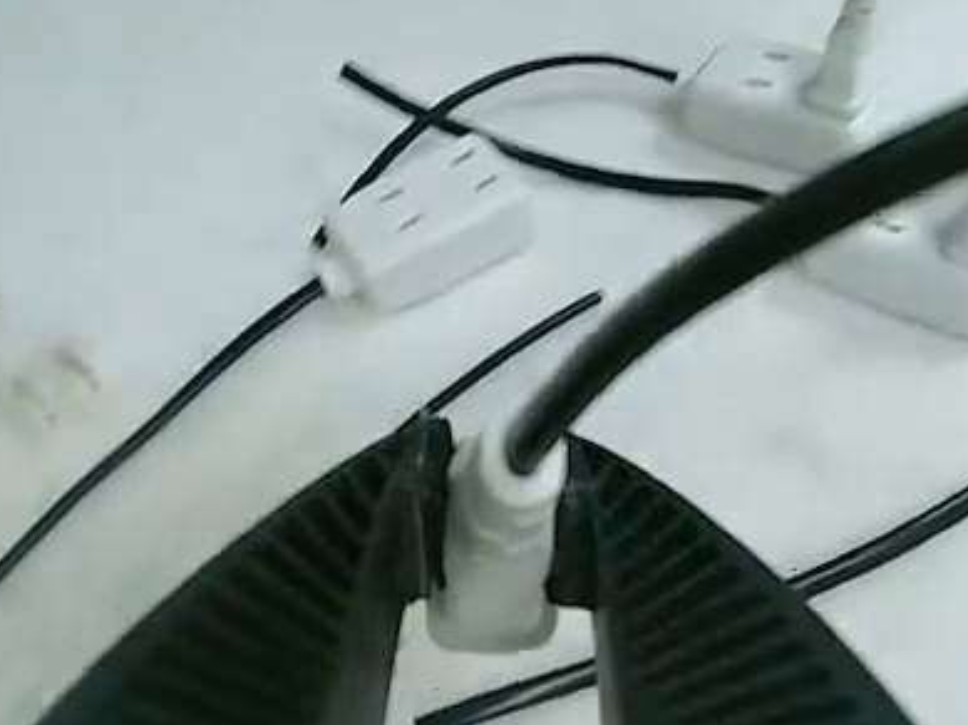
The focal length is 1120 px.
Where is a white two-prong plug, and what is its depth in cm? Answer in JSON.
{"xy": [492, 564], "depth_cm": 12.4}
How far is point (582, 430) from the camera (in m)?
0.26
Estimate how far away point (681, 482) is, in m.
0.25
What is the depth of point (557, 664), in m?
0.23
